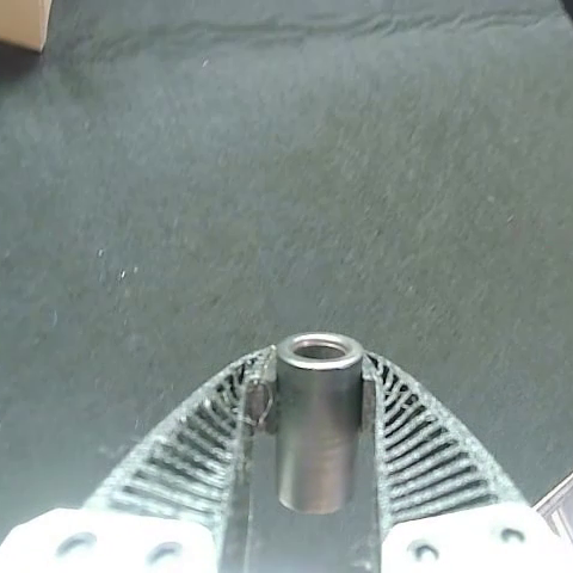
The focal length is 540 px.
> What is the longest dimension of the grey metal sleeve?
43 millimeters
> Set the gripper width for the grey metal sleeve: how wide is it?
20 millimeters
